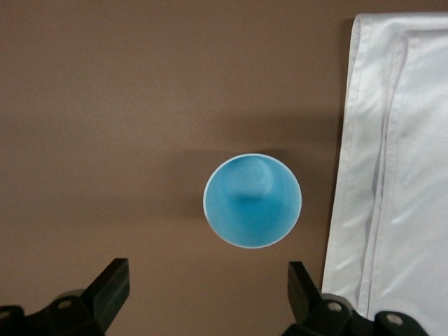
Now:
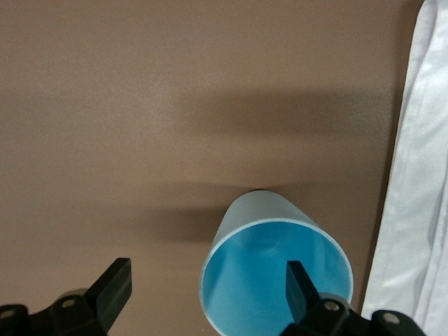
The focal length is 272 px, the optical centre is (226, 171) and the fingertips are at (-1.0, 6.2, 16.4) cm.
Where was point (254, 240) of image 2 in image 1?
[243, 193]
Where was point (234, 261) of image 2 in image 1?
[228, 206]
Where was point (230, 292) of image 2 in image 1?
[228, 221]
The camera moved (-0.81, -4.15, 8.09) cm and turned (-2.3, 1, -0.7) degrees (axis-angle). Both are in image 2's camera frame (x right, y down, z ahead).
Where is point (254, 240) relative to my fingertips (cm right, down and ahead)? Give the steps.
In image 1: (243, 193)
Lens distortion: small
Corrected for the turn = (243, 193) rotated by (2.3, -1, 0.7) degrees = (238, 182)
Disparity in y = 182 - 240 = -58 px
Pixels from centre = 182 - 171 = 11 px
Depth = (focal length × move down - pixels from centre × move ahead) / disparity = (272 × (-4.15) - 11 × 8.09) / (-58) = (-1128.8 - 88.99) / (-58) = -1217.79 / (-58) = 21.0 cm
Right of the camera = (x - centre x) × depth / focal length = (254 - 226) × 21.0 / 272 = 2.2 cm
Down from the camera = (y - centre y) × depth / focal length = (240 - 171) × 21.0 / 272 = 5.3 cm
From the fingertips = (right, down, depth) - fingertips = (2.2, 5.3, 21.0) - (-1.0, 6.2, 16.4) = (3.2, -0.9, 4.6) cm
If I closed now, would that point be between the fingertips? no
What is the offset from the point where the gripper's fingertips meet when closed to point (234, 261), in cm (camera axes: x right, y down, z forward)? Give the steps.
In image 1: (228, 206)
Lens distortion: small
Corrected for the turn = (228, 206) rotated by (2.3, -1, 0.7) degrees = (223, 195)
Disparity in y = 195 - 261 = -66 px
Pixels from centre = 195 - 171 = 24 px
Depth = (focal length × move down - pixels from centre × move ahead) / disparity = (272 × (-4.15) - 24 × 8.09) / (-66) = (-1128.8 - 194.16) / (-66) = -1322.96 / (-66) = 20.0 cm
Right of the camera = (x - centre x) × depth / focal length = (234 - 226) × 20.0 / 272 = 0.6 cm
Down from the camera = (y - centre y) × depth / focal length = (261 - 171) × 20.0 / 272 = 6.6 cm
From the fingertips = (right, down, depth) - fingertips = (0.6, 6.6, 20.0) - (-1.0, 6.2, 16.4) = (1.6, 0.4, 3.6) cm
If I closed now, would that point be between the fingertips? no
